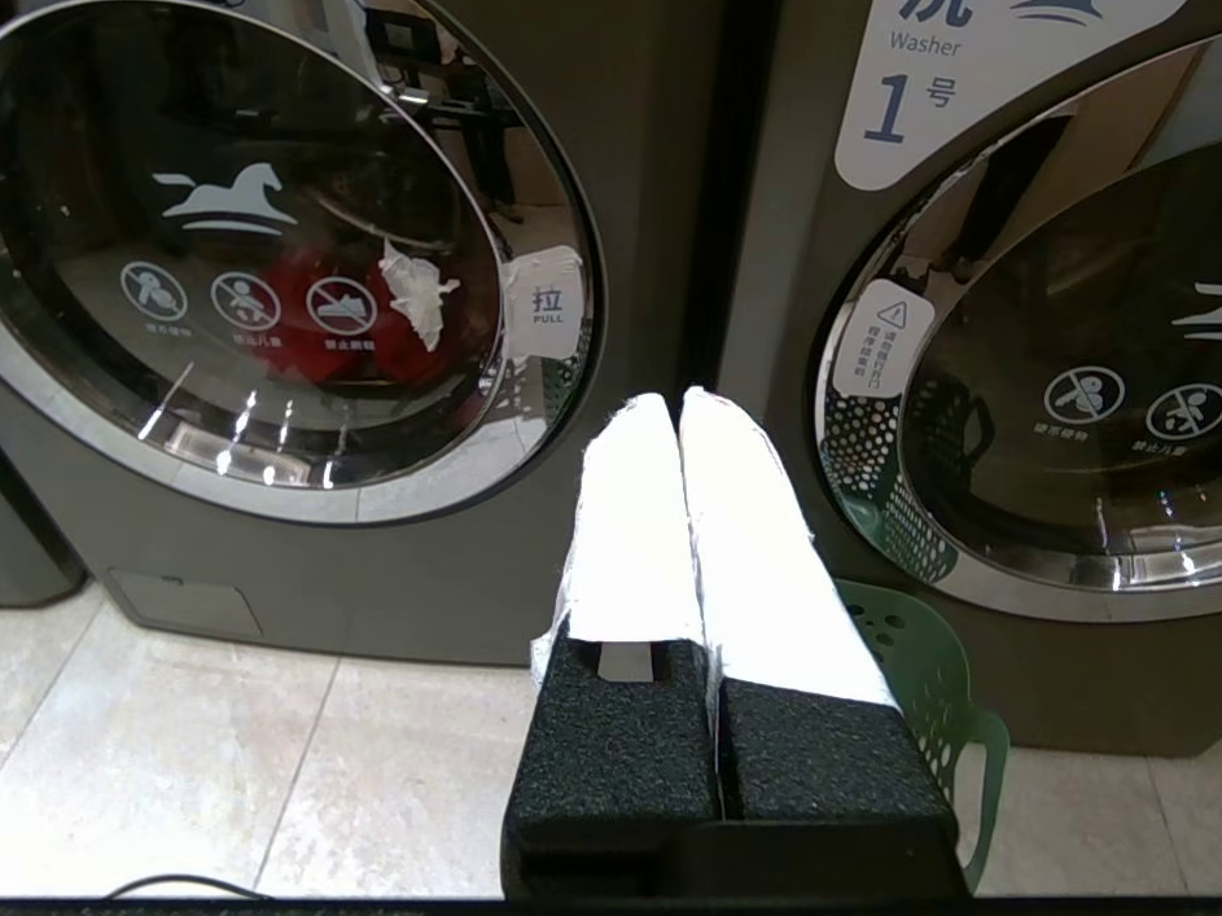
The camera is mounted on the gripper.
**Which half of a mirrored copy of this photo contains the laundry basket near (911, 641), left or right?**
Left

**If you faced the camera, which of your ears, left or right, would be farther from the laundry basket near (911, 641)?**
Right

